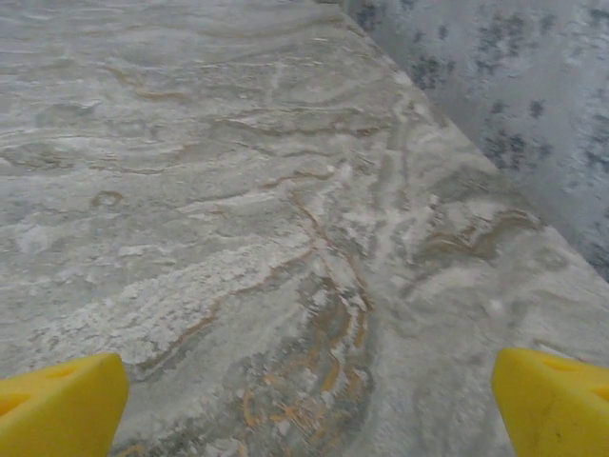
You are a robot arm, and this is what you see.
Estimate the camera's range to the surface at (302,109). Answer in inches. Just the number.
10.1
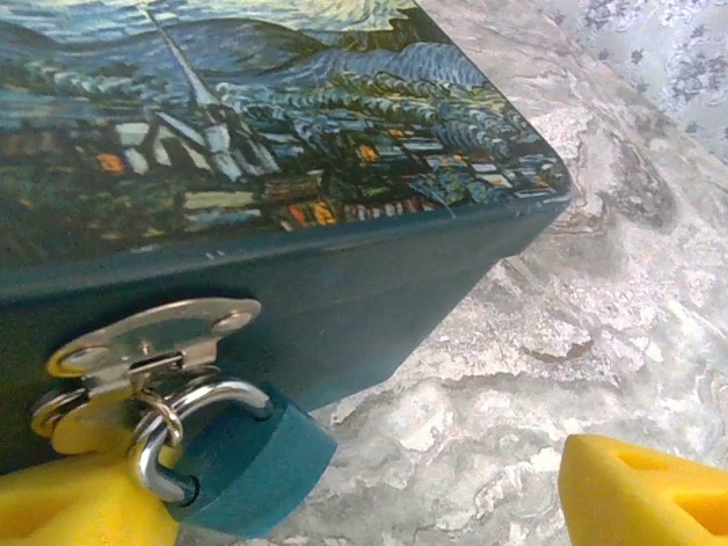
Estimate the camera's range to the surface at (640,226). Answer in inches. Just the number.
11.6
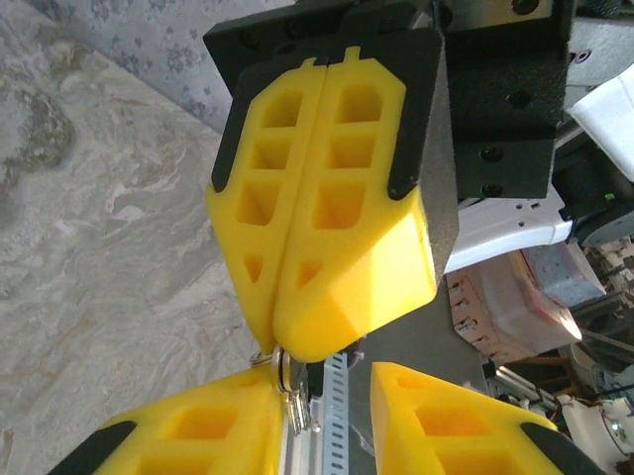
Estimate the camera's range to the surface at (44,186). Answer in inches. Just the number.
15.1
